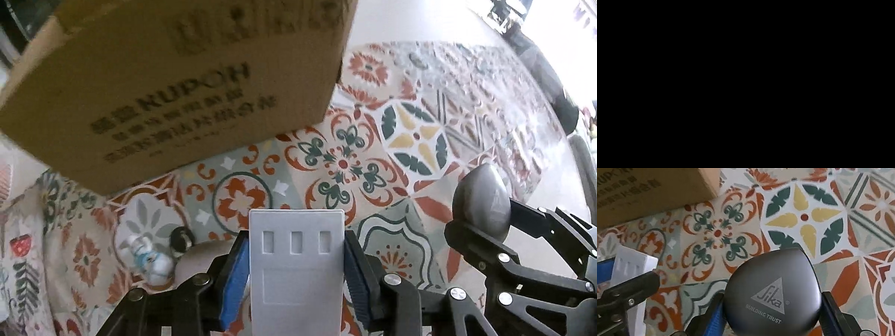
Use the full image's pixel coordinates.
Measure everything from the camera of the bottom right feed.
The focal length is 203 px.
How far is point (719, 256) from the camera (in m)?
0.199
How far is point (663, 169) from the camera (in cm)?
16.0
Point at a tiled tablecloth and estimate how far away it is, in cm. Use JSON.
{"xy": [883, 202], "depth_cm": 20.0}
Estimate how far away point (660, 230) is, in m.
0.222
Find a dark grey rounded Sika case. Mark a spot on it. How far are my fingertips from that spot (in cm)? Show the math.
Where the fingertips would meet: pixel (773, 301), depth ≈ 12.9 cm
Dark grey rounded Sika case: pixel (772, 298), depth ≈ 9.7 cm
Forward = object depth - fingertip depth = 9.7 - 12.9 = -3.2 cm
Right of the fingertips ≈ -0.1 cm
Down from the fingertips ≈ -1.0 cm
Distance = sqrt(forward^2 + right^2 + down^2) = sqrt((-3.2)^2 + (-0.1)^2 + (-1.0)^2) = 3.4 cm
